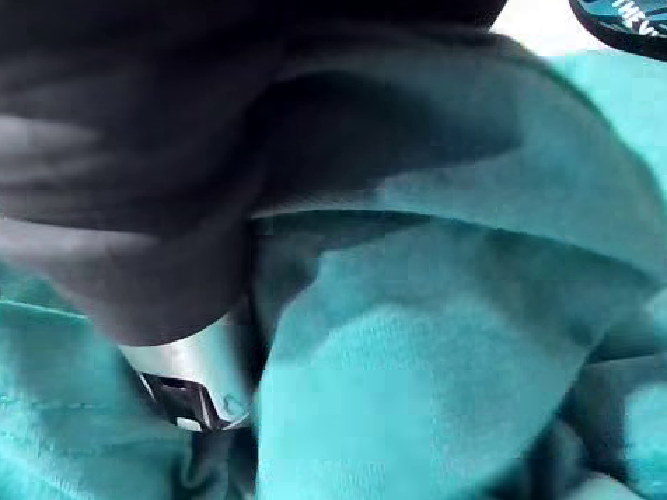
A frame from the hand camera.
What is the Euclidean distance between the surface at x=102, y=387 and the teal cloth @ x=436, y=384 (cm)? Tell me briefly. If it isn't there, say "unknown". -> Just about 5.7cm.
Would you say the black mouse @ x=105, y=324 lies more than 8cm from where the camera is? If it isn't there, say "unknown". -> unknown
